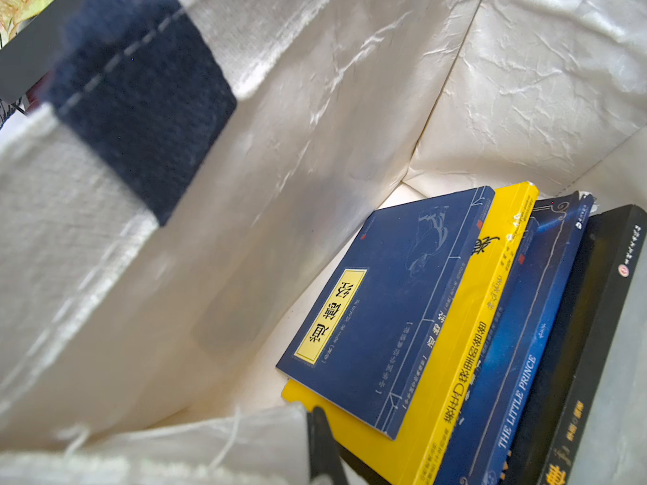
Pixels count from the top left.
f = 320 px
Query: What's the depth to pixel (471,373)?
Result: 187 mm from the camera.
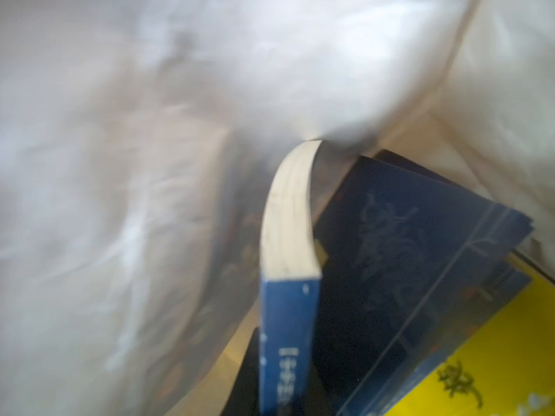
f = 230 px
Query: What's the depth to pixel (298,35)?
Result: 77 mm from the camera.
